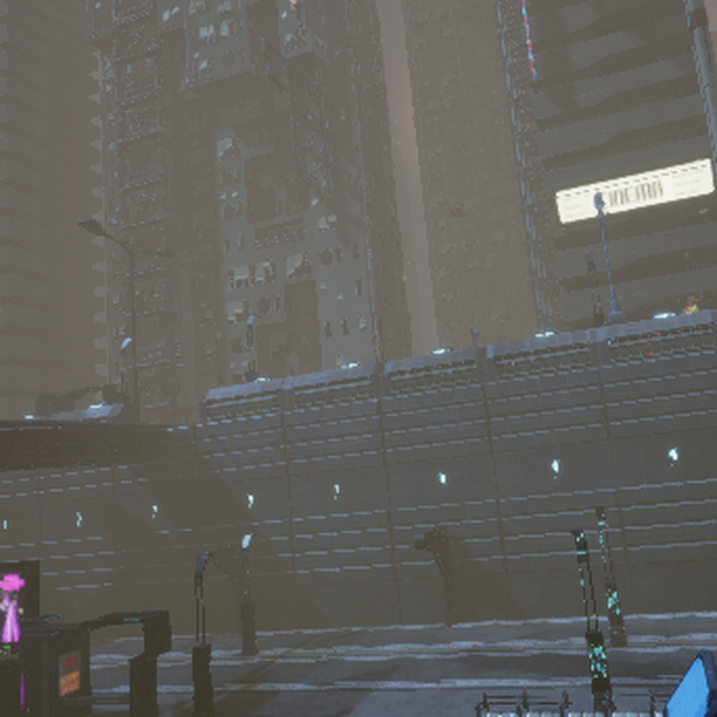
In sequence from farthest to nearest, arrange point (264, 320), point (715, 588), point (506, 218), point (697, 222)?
point (506, 218), point (264, 320), point (697, 222), point (715, 588)

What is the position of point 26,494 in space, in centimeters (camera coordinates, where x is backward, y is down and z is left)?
(-4680, 869, 2092)

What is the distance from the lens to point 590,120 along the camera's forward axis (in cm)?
4514

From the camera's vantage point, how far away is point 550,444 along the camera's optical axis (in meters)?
32.8

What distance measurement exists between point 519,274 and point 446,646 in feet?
169

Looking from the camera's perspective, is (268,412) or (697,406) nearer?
(697,406)

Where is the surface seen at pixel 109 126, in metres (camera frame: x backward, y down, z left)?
(-67.01, -22.02, 22.92)

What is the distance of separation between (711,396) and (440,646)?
1717 cm

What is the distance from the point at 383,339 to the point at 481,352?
20.7 m

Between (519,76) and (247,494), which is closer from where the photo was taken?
(247,494)

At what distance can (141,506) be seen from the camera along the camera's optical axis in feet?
142

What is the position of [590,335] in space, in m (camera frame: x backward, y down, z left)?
(-33.35, -1.21, -12.14)

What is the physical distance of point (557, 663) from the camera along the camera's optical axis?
25.2 m

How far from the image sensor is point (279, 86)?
2165 inches

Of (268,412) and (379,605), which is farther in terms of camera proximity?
(268,412)

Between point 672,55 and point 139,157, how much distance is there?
47417mm

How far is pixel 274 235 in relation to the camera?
2341 inches

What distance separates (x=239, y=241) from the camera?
5985cm

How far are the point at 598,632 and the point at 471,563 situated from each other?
14351 millimetres

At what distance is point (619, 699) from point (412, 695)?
7.41 m

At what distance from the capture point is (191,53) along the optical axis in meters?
60.4

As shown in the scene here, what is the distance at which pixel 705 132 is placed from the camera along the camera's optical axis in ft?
141

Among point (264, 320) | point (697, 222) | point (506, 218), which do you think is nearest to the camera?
point (697, 222)
